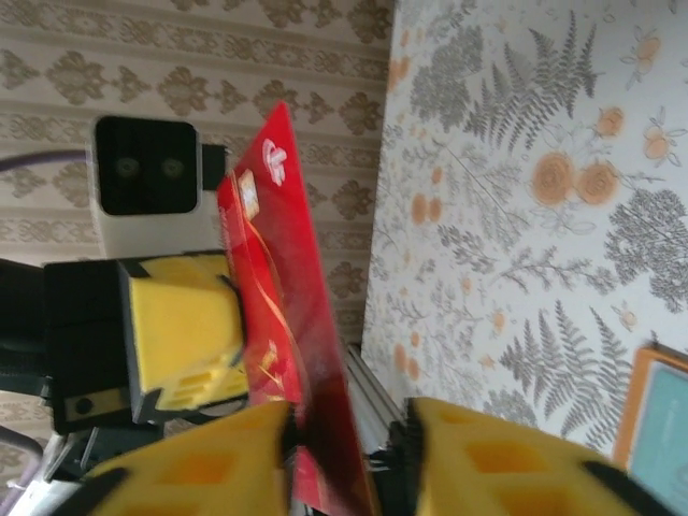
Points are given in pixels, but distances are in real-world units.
The distance separating pixel (86,209) and pixel (176,280) is roughly 576 millimeters.
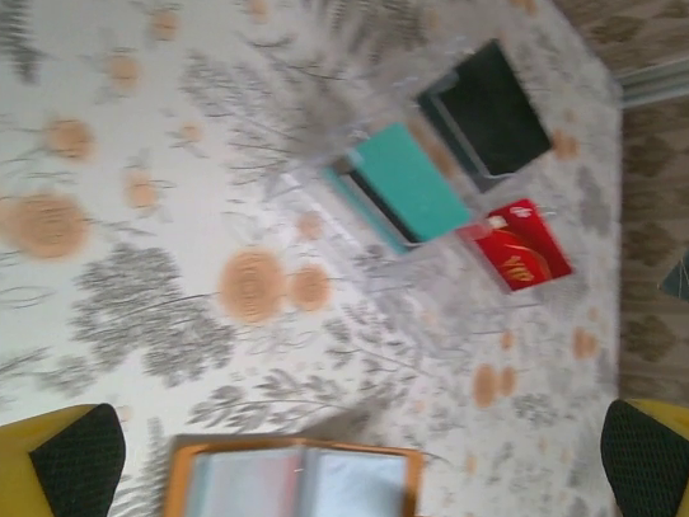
The distance separating pixel (244,413) and pixel (575,4) is roughly 651 millimeters.
